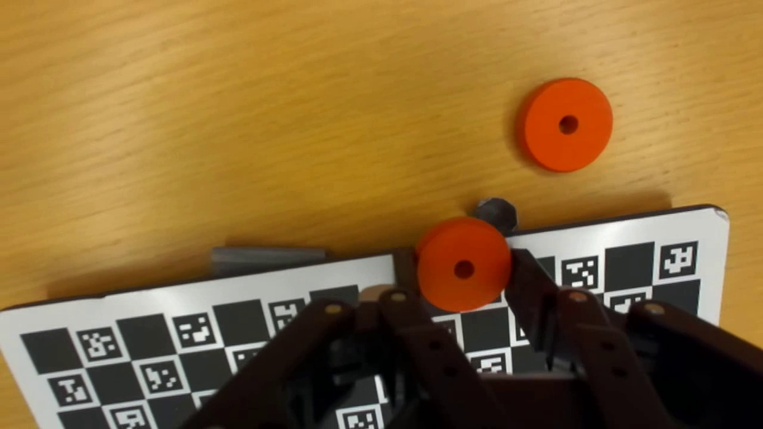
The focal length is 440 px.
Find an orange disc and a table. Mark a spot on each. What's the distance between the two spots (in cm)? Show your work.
Orange disc: at (464, 253), depth ≈ 16.1 cm
Table: at (179, 149), depth ≈ 18.3 cm
Offset across the image ≈ 12.2 cm
Depth offset = 18.3 - 16.1 = 2.2 cm
Distance = √(offset across the image² + depth offset²) = √(12.2² + 2.2²) = 12.4 cm
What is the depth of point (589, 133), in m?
0.18
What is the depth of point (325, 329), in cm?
10.9
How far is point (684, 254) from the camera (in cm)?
17.8
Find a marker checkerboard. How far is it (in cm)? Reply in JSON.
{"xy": [155, 333], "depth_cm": 18.1}
